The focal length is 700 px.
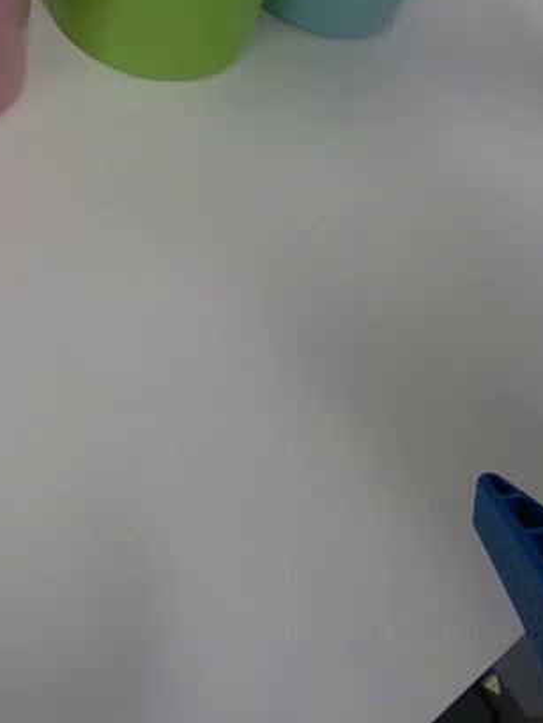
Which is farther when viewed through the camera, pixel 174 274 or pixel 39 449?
pixel 174 274

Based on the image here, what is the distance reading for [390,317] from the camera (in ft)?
1.421

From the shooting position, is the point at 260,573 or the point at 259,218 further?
the point at 259,218

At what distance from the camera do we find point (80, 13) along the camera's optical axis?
423 mm

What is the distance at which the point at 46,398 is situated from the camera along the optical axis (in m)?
0.336

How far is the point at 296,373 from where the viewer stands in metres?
0.393

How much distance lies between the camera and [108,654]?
0.305 metres

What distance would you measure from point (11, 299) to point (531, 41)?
0.525 meters

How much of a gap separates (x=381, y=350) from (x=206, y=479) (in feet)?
0.450

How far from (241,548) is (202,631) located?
0.041 meters

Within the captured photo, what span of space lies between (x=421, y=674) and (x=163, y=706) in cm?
12.8

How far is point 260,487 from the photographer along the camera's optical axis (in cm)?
35.8

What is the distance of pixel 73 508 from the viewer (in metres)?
0.320

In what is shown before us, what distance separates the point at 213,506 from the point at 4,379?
11.9 centimetres

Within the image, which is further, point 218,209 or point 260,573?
point 218,209

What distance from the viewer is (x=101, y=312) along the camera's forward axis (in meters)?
0.366

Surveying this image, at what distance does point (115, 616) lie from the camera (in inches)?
12.24

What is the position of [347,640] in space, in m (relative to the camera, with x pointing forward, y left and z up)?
(0.346, -0.036, -0.133)

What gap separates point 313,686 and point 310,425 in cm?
12.6

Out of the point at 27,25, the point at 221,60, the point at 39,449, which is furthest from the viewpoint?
the point at 221,60

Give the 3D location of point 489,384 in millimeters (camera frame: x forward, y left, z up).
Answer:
(439, -133, -13)

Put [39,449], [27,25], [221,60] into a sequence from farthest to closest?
[221,60], [27,25], [39,449]

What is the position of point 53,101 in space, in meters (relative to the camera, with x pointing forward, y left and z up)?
(0.418, 0.137, 0.164)
